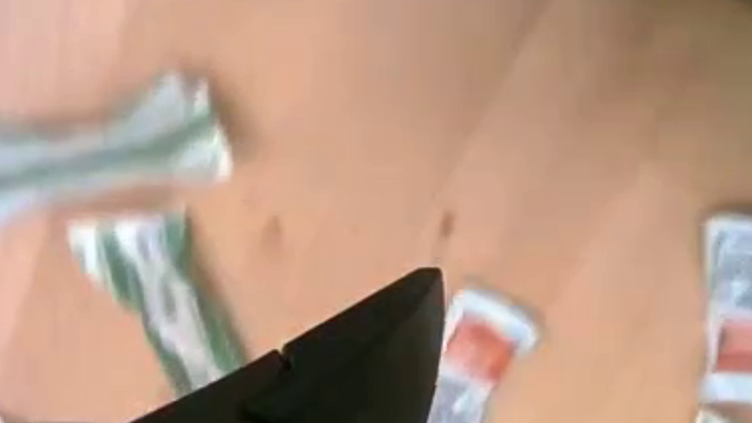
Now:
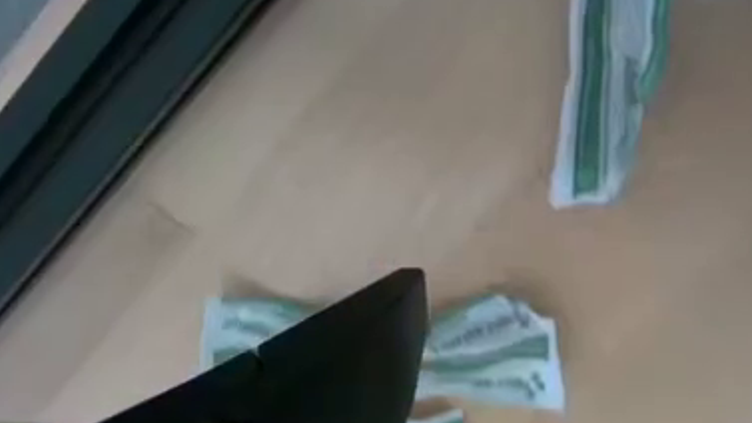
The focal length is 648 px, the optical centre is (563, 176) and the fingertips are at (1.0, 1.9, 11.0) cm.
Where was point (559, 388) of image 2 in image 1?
[227, 156]
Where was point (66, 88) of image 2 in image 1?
out of view
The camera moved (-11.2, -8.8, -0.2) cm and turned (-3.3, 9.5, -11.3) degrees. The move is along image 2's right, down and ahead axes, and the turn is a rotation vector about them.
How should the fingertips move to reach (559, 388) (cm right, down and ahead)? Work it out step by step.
Same point in image 1: (227, 156)
Lens distortion: small
Without the rotation = (227, 156) rotated by (3.3, -9.5, 11.3) degrees = (90, 30)
Parallax in x = 90 - 559 = -469 px
Pixels from centre = 90 - 563 = -473 px
Depth = (focal length × move right - pixels from centre × move ahead) / parallax = (648 × (-11.2) - (-473) × (-0.2)) / (-469) = (-7257.6 - 94.6) / (-469) = -7352.2 / (-469) = 15.7 cm
Right of the camera = (x - centre x) × depth / focal length = (559 - 563) × 15.7 / 648 = -0.1 cm
Down from the camera = (y - centre y) × depth / focal length = (388 - 176) × 15.7 / 648 = 5.1 cm
Offset = (right, down, depth) - fingertips = (-0.1, 5.1, 15.7) - (1.0, 1.9, 11.0) = (-1.1, 3.2, 4.7) cm
If I closed now, would that point be between the fingertips? no
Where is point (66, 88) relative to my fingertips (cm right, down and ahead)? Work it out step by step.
Same point in image 1: out of view, so can't triangulate
Estimated depth ≈ 11.8 cm
Right of the camera = (x - centre x) × depth / focal length = (66 - 563) × 11.8 / 648 = -9.1 cm
Down from the camera = (y - centre y) × depth / focal length = (88 - 176) × 11.8 / 648 = -1.6 cm
Offset = (right, down, depth) - fingertips = (-9.1, -1.6, 11.8) - (1.0, 1.9, 11.0) = (-10.1, -3.5, 0.8) cm
If I closed now, would that point be between the fingertips? no
